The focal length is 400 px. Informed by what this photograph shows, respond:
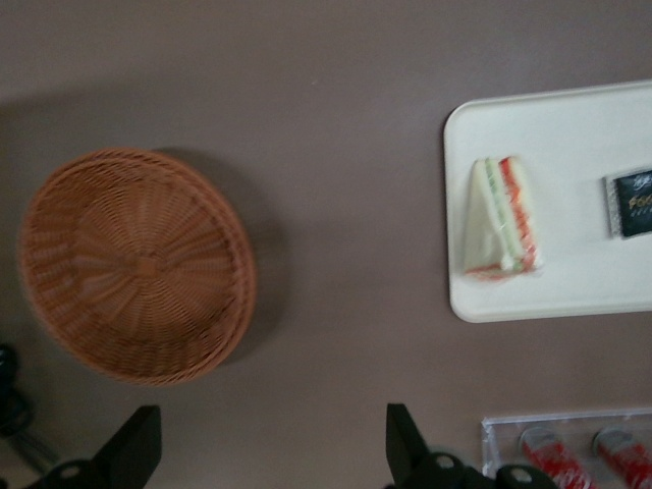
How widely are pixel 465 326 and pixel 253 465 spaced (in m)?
0.37

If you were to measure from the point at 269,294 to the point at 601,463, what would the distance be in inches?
19.11

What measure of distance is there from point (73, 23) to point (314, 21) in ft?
0.93

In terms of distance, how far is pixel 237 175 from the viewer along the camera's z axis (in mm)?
486

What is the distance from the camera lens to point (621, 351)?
501 mm

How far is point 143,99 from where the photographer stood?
47.4cm

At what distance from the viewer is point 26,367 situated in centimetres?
57.0

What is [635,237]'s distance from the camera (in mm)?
468

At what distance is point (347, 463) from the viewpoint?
56.7 cm

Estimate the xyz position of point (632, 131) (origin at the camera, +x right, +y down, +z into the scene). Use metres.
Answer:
(0.341, -0.132, 0.442)

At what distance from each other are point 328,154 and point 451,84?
16.0 cm

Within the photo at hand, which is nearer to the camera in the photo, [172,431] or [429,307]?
[429,307]

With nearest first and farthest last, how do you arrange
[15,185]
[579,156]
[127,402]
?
[579,156]
[15,185]
[127,402]

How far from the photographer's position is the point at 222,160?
1.584 feet

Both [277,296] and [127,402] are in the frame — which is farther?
[127,402]

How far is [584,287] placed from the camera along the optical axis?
48.5 cm

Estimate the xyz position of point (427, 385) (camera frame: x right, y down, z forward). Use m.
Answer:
(0.133, 0.183, 0.531)

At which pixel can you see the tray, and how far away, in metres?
(571, 286), 0.486 metres
